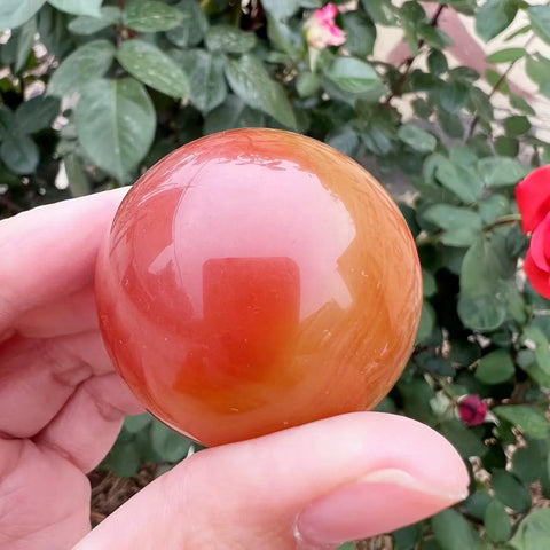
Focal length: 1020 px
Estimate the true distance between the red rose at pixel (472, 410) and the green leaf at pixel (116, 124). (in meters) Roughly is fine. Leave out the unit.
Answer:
0.25
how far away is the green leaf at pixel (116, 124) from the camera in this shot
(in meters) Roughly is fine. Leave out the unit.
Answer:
0.44
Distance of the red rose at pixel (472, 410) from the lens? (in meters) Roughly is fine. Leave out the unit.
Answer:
0.55
